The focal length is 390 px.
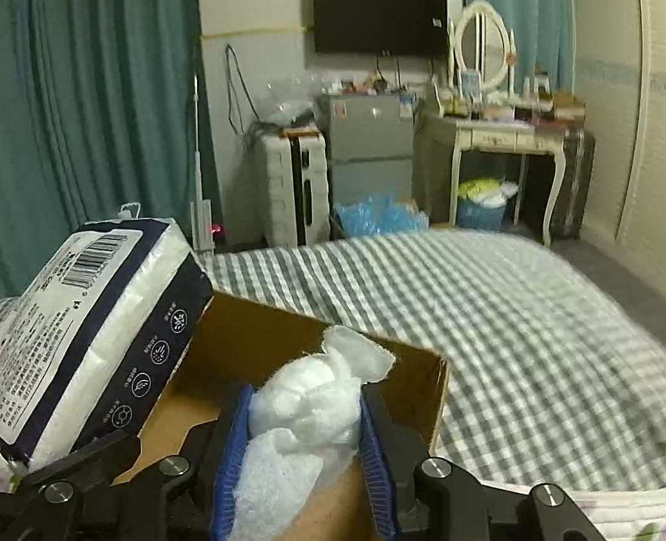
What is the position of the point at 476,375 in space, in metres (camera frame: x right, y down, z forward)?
(0.142, 0.100, 0.352)

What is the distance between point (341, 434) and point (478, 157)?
7.037 feet

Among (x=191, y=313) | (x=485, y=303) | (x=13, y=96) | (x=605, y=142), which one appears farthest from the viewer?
(x=605, y=142)

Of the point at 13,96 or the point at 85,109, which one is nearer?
the point at 13,96

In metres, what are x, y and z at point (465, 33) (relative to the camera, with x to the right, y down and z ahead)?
(0.753, -1.313, 1.765)

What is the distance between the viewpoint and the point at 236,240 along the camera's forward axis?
6.941 feet

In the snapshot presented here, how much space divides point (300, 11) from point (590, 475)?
6.717 feet

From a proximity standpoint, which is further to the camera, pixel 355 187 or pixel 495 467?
pixel 355 187

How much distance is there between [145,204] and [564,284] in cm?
202.5

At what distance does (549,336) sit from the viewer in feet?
1.231

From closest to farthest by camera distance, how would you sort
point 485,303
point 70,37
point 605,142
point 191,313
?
point 191,313
point 485,303
point 70,37
point 605,142

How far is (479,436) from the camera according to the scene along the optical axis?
11.83 inches

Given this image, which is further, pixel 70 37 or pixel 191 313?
pixel 70 37

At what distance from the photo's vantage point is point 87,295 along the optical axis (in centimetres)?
12.3

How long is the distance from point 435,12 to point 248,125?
1.184 m

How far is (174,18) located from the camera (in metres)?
1.539

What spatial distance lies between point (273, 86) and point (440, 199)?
1004 mm

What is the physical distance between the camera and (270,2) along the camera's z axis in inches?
61.85

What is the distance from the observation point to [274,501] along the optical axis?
9.2 centimetres

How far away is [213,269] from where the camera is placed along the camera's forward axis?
1.631 feet

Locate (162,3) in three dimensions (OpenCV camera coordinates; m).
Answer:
(-0.814, -1.356, 1.459)

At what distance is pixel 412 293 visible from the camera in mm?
460

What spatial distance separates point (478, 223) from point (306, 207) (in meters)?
0.891
